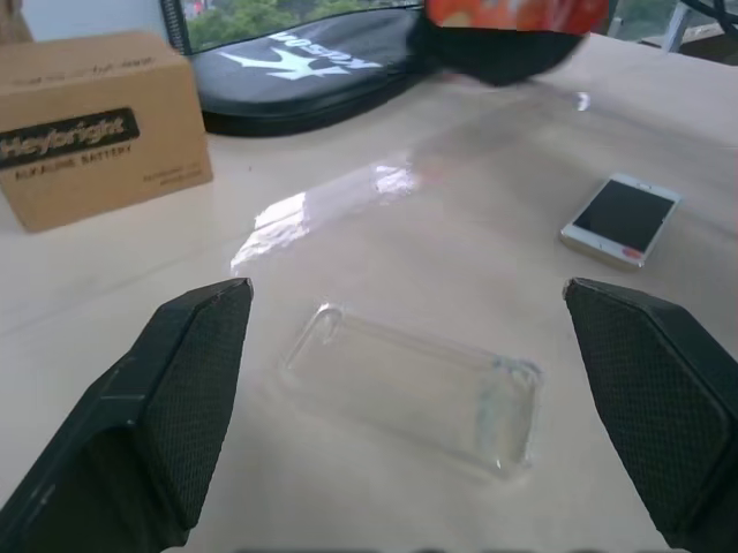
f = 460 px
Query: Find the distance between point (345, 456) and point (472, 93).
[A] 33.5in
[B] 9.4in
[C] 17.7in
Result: C
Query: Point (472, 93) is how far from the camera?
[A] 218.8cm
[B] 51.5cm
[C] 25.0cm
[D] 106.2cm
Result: B
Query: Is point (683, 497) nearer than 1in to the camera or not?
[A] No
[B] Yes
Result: A
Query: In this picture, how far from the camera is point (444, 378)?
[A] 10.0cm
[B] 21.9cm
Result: B
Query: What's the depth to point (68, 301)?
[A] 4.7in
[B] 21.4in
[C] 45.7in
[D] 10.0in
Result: D
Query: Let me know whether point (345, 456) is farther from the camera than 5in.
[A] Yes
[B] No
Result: A
